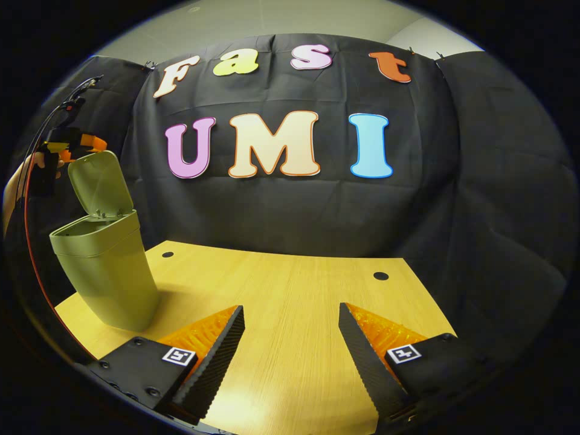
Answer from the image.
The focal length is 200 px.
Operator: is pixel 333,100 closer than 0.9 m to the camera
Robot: Yes
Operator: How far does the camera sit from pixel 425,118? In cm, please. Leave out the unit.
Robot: 57.3
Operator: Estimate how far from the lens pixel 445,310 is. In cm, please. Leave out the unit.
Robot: 63.3
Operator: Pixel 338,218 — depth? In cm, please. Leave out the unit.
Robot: 73.1
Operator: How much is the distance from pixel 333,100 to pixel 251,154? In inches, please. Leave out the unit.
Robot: 15.9
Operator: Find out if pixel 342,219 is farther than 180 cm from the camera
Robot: No
